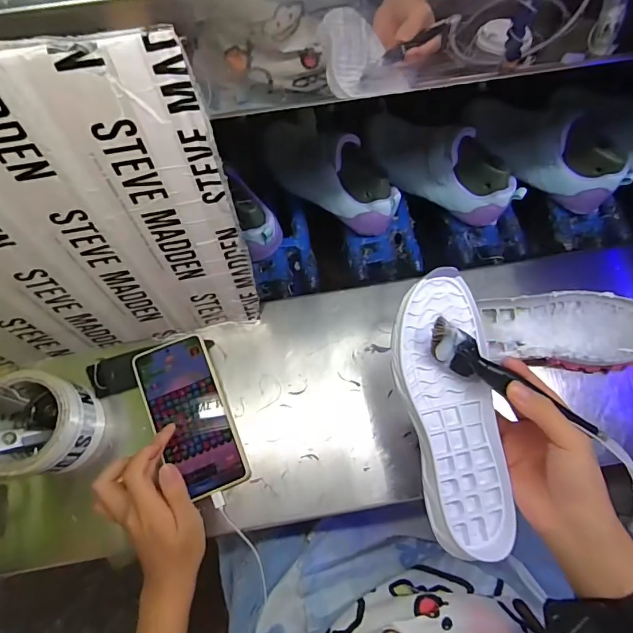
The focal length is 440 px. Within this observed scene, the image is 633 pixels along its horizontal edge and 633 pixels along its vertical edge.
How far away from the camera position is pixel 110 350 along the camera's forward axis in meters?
0.515

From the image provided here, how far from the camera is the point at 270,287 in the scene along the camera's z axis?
1.917 feet

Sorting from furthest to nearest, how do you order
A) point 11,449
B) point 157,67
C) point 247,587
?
point 247,587
point 11,449
point 157,67

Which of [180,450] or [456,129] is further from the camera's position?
[456,129]

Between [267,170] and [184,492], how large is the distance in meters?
0.415

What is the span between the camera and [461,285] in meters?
0.390

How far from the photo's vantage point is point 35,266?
0.369m

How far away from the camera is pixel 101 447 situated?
0.478 m

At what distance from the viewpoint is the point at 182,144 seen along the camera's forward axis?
289mm

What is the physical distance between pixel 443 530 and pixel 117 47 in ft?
1.225

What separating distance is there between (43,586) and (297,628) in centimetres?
90.6

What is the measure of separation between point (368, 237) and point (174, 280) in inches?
10.79

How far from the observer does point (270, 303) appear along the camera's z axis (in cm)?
53.4

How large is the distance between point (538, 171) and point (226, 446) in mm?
514

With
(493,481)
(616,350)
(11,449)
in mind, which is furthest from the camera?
(616,350)

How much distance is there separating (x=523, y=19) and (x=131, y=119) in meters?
0.572

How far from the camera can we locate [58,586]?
42.22 inches

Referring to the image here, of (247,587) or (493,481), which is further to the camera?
(247,587)

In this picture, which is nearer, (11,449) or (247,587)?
(11,449)

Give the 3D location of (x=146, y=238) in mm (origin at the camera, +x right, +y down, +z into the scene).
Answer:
(-138, -64, 361)

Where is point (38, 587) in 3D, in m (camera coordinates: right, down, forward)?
(-0.670, 0.654, 1.071)

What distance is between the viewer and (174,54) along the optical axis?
23.9cm

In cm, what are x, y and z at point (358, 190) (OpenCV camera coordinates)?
(5.2, -15.6, 54.9)
